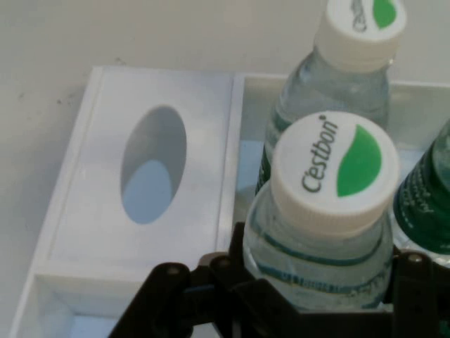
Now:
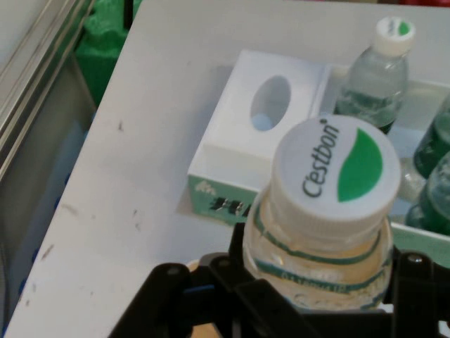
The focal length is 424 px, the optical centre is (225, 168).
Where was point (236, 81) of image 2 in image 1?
[90, 127]
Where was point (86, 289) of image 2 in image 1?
out of view
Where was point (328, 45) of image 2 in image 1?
[232, 34]
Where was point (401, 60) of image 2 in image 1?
[381, 75]
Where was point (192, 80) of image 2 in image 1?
[33, 119]
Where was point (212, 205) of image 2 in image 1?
out of view
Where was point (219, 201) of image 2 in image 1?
out of view
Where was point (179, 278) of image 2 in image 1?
on the gripper
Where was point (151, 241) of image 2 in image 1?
out of view
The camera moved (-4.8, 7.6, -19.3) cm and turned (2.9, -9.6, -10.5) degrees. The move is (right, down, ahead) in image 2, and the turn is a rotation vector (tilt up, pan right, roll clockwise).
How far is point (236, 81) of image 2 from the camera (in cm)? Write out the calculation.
Same point in image 1: (90, 127)
Lens distortion: small
Corrected for the turn = (90, 127) rotated by (-2.9, 9.6, 10.5) degrees = (172, 133)
Parallax in x = 172 − 236 = -64 px
Pixels from centre = 172 − 225 = -53 px
Depth = (focal length × move right − pixels from centre × move ahead) ÷ parallax = (424 × (-4.8) − (-53) × (-19.3)) ÷ (-64) = (-2035.2 − 1022.9) ÷ (-64) = -3058.1 ÷ (-64) = 47.8 cm
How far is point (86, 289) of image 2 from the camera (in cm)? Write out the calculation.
Same point in image 1: out of view, so can't triangulate
Depth ≈ 43.3 cm
